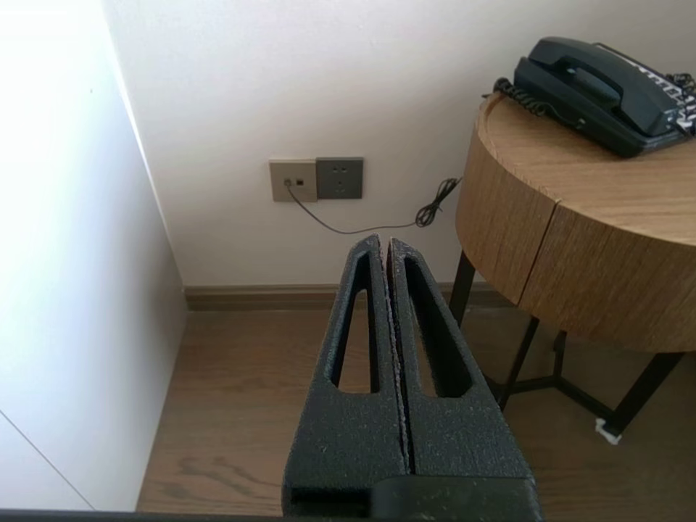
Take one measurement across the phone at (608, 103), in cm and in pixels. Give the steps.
Real span ≈ 9.8 cm
Edge pixels: (596, 140), (626, 56)
Apparent span = √((626 − 596)² + (140 − 56)²) = 89 px
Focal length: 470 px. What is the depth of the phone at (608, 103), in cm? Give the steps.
Depth = focal length × real span / apparent span = 470 × 9.8 / 89 = 51.8 cm
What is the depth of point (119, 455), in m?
0.810
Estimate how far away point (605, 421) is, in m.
1.003
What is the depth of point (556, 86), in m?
0.561
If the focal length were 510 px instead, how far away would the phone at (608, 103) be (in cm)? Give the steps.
Depth = focal length × real span / apparent span = 510 × 9.8 / 89 = 56.2 cm
